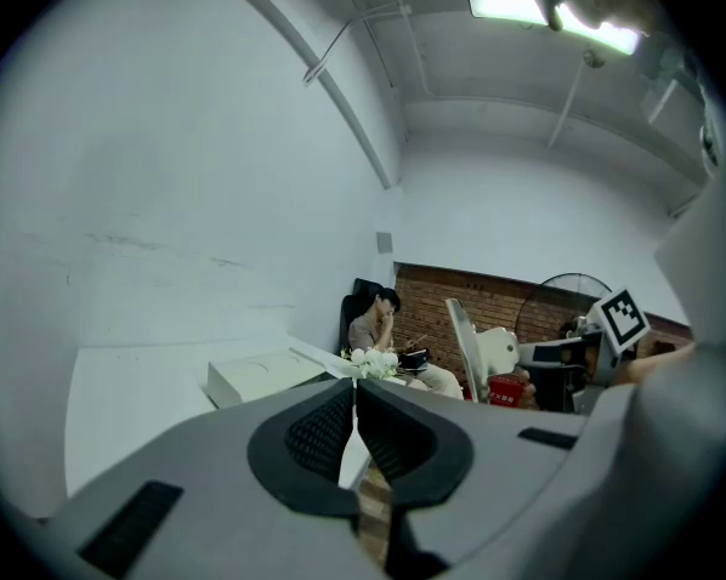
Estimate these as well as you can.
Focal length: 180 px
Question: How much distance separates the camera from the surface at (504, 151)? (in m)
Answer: Approx. 1.50 m

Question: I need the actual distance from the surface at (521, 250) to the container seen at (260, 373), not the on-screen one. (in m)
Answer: Approx. 2.11 m

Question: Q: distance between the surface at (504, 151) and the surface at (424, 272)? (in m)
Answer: Approx. 1.76 m

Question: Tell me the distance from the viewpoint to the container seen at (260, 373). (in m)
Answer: Approx. 0.35 m

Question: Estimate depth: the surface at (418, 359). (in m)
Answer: Approx. 1.20 m

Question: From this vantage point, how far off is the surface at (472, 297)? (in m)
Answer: Approx. 1.70 m

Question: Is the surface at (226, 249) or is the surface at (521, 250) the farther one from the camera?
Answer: The surface at (521, 250)

